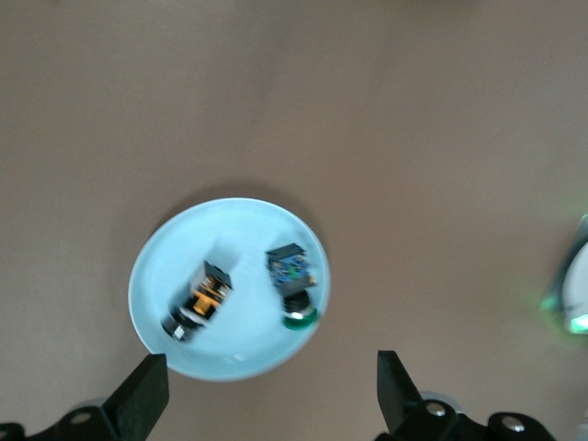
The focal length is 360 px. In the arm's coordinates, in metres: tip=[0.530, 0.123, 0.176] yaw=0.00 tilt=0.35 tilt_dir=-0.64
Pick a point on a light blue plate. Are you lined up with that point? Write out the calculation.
Light blue plate: pixel (230, 233)
Spot straight below the gripper: (230, 237)
Error right in the image ≈ 0.000 m
Error up in the image ≈ 0.003 m
Image right, in the arm's axes = (cos(yaw), sin(yaw)) = (cos(0.00), sin(0.00)) = (1.000, 0.000)
Image up, in the arm's axes = (-sin(yaw), cos(yaw)) = (0.000, 1.000)
Move = error right × image right + error up × image up = 0.000 × (1.000, 0.000) + 0.003 × (0.000, 1.000) = (0.000, 0.003) m
Goal = tip + move = (0.530, 0.123) + (0.000, 0.003) = (0.530, 0.126) m
Distance to move = √(0.000² + 0.003²) = 0.003 m
Lined up (within 0.02 m)? 0.003 < 0.02, so yes
